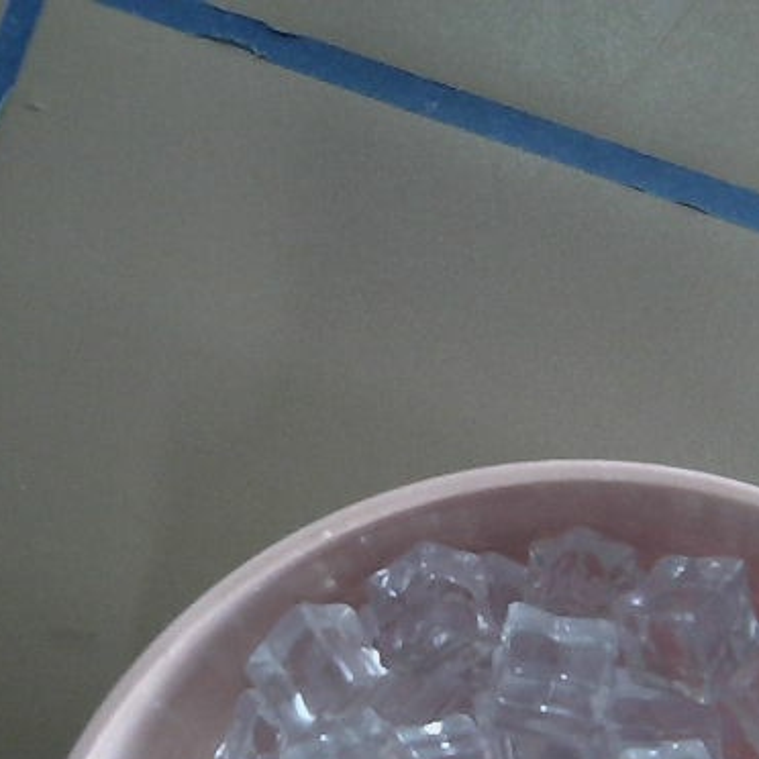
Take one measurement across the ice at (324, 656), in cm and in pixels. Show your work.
Real size ≈ 2.7 cm
Edge pixels: (262, 695), (365, 632)
Size in the image = sqrt((365 - 262)^2 + (695 - 632)^2) = 121 px
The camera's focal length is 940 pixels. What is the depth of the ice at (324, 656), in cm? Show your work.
Distance = focal length * real size / size in the image = 940 * 2.7 / 121 = 21.0 cm
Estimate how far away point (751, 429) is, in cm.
26.3
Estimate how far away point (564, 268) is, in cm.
26.3
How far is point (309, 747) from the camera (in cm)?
20.8
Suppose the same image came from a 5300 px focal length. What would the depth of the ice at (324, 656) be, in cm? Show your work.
Distance = focal length * real size / size in the image = 5300 * 2.7 / 121 = 118.3 cm
